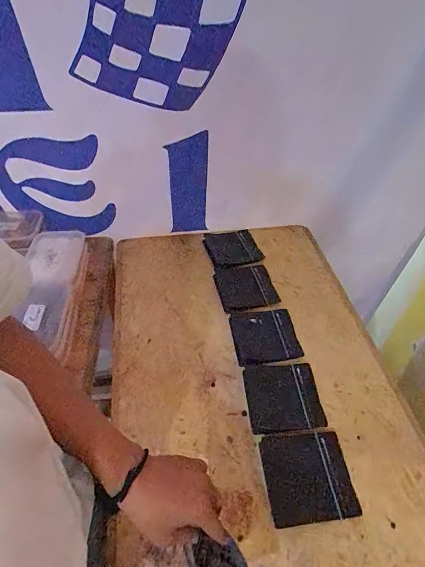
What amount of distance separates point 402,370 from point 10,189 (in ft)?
4.594

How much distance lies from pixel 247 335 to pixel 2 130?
30.07 inches

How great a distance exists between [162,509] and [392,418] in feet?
1.733

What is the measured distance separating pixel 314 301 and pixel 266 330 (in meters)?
0.181

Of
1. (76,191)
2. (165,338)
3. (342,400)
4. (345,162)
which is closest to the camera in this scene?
(342,400)

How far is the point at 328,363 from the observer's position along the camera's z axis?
76.2cm

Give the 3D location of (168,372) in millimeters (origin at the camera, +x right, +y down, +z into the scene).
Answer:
(-93, 187, 736)

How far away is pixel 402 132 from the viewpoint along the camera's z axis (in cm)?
95.7

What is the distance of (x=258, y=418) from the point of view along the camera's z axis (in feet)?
2.211

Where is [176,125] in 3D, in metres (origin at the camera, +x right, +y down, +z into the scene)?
(-0.081, -0.355, 0.786)

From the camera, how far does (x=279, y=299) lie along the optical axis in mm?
880

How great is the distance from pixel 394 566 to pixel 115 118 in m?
0.999

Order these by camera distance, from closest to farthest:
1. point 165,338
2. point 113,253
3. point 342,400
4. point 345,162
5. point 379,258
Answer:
1. point 342,400
2. point 165,338
3. point 113,253
4. point 345,162
5. point 379,258

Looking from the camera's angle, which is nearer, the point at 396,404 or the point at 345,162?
the point at 396,404

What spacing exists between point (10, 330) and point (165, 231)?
0.689 m

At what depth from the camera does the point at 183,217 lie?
3.264 ft

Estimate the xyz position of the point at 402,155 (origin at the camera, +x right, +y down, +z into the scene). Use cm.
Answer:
(58.2, -39.2, 107.5)

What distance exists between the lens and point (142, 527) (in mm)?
350

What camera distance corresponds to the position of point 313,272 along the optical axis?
98.1 centimetres

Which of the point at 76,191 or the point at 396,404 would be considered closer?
the point at 396,404

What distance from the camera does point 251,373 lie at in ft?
2.418

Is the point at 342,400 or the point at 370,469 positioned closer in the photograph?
the point at 370,469

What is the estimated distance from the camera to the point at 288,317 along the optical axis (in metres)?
0.832
